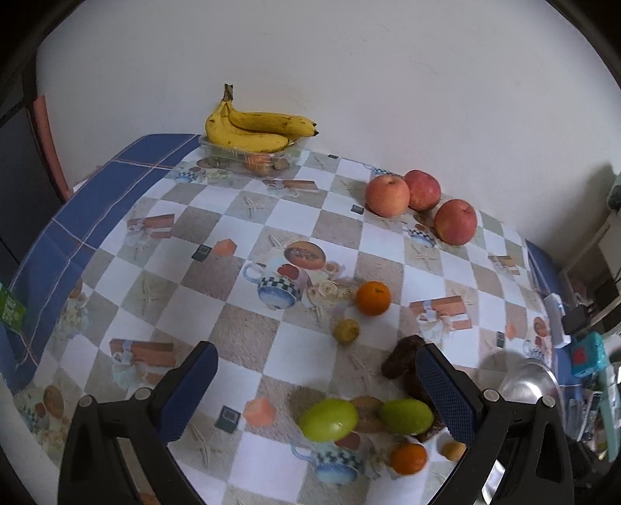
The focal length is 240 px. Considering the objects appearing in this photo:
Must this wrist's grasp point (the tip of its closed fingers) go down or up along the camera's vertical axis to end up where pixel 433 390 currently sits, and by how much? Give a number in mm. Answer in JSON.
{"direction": "down", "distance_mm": 18}

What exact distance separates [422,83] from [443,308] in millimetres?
391

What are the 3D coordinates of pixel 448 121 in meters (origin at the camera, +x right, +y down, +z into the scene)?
(0.257, -0.291, 0.335)

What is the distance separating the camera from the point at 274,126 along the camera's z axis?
0.349m

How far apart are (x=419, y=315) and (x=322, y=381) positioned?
0.482ft

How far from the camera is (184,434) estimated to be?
16.6 cm

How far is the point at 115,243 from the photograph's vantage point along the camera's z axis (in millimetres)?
268

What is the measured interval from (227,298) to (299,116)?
12.38 inches

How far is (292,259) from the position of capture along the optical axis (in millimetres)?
299

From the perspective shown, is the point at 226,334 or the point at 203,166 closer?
the point at 226,334

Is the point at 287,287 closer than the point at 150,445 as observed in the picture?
No

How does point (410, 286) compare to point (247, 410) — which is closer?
point (247, 410)

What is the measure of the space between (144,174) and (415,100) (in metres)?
0.552

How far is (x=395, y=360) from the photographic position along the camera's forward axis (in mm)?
222

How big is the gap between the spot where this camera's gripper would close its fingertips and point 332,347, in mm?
123

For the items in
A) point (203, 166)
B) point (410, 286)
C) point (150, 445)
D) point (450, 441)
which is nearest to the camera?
point (150, 445)

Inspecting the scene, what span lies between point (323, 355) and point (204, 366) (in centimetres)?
16.3

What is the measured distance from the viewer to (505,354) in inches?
10.16

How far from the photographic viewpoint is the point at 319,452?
0.589ft

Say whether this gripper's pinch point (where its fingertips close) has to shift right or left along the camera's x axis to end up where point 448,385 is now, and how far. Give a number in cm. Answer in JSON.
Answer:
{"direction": "right", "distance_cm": 5.3}

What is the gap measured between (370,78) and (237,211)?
340mm

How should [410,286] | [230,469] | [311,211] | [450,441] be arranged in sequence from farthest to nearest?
1. [311,211]
2. [410,286]
3. [450,441]
4. [230,469]

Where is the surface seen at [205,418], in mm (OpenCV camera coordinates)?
(-105, 139, 181)

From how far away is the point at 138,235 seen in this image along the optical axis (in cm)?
28.3

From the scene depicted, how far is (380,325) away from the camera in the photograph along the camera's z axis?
0.872 ft

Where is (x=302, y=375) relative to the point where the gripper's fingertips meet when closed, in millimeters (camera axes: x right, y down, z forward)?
(-12, 66, 93)

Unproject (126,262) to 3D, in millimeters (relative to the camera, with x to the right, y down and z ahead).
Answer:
(-263, -16, 257)
